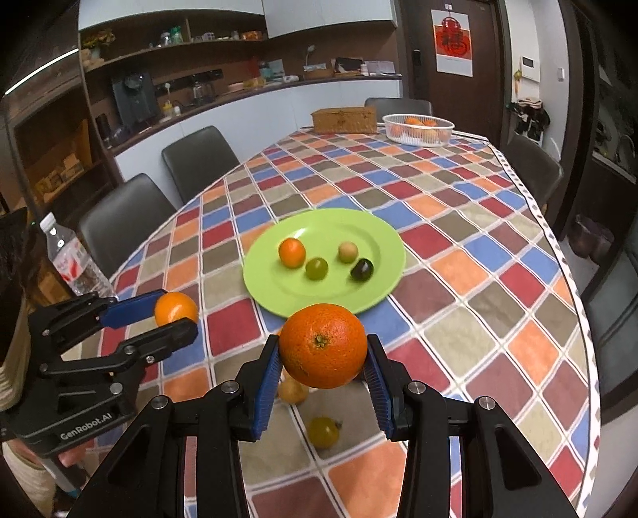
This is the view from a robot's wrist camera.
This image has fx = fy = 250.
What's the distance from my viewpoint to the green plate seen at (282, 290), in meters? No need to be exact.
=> 0.31 m
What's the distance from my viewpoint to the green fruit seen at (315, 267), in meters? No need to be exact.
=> 0.31 m
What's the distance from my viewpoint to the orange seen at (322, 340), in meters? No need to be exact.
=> 0.10 m
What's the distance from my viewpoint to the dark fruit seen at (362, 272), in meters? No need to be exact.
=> 0.29 m
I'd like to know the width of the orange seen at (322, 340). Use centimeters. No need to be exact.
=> 4 cm
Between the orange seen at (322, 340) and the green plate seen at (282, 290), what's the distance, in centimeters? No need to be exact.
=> 21 cm
